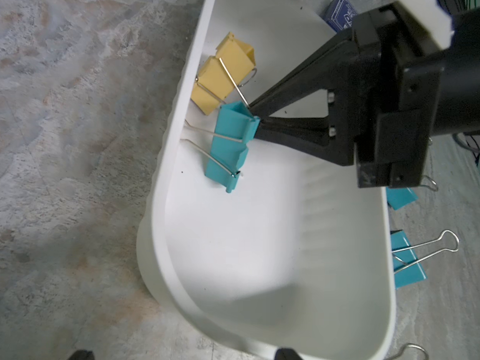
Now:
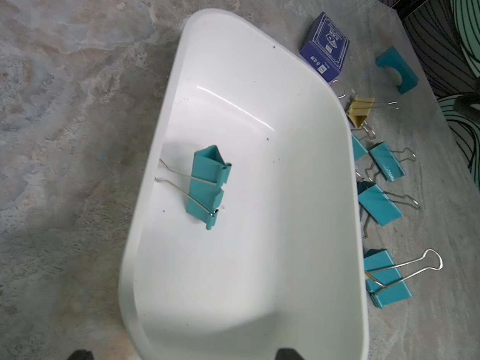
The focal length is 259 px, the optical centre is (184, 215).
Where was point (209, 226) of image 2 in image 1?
[228, 189]
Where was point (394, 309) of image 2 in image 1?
[405, 293]
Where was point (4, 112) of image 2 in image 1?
[18, 53]
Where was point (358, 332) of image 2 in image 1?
[384, 300]
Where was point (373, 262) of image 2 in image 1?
hidden
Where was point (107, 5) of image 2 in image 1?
out of view
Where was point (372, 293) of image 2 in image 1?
hidden
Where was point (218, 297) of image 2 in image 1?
[235, 264]
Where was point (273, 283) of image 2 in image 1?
[290, 255]
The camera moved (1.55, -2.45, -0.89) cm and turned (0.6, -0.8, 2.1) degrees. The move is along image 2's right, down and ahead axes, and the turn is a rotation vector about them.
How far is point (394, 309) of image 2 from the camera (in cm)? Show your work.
Same point in image 1: (405, 293)
Lens distortion: small, but non-square pixels can throw off triangulation
Estimated depth ≈ 29.1 cm
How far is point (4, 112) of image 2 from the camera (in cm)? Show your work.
Same point in image 1: (18, 53)
Lens distortion: small, but non-square pixels can throw off triangulation
Estimated depth ≈ 17.1 cm
